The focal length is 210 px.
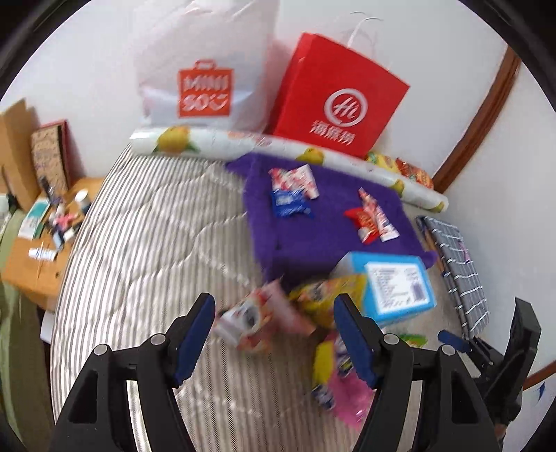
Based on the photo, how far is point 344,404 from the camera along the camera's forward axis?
0.14 m

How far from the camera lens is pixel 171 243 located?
24.5 cm

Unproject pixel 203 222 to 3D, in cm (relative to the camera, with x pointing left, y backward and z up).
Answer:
(9.7, -27.8, 2.6)

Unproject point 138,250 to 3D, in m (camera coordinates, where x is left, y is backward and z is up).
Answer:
(0.166, -0.222, -0.011)

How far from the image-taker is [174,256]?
0.24 meters

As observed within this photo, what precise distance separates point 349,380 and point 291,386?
0.07m

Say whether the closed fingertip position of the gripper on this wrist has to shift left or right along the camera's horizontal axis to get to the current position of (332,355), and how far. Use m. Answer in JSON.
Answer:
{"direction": "right", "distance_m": 0.054}

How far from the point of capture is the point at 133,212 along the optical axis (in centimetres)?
24.8

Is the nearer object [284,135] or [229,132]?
[229,132]

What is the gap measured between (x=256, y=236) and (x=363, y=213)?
0.23 m

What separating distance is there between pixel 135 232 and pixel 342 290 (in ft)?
0.84

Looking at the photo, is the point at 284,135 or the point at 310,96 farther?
the point at 284,135

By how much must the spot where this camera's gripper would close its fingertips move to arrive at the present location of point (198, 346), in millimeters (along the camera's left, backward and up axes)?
(34, 47, -13)

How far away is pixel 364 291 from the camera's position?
0.699 feet

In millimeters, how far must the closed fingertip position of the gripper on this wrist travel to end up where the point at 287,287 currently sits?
122

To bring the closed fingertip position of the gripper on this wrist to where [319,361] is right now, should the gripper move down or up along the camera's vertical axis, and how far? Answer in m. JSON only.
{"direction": "down", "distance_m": 0.080}

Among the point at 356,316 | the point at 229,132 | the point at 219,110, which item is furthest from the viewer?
the point at 229,132

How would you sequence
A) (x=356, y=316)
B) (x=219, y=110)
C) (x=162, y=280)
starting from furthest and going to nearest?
(x=219, y=110), (x=162, y=280), (x=356, y=316)

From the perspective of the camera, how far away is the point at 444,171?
605 millimetres

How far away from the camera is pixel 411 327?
276 millimetres

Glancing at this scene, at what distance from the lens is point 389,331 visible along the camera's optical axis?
26.1cm

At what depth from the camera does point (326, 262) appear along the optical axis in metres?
0.26

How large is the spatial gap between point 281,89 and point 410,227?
1.307 ft

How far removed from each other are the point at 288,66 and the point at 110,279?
0.48 m

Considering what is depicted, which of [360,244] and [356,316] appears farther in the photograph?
[360,244]

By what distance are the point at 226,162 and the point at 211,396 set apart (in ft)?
1.15

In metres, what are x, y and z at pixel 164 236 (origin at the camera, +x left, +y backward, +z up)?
(0.140, -0.246, 0.006)
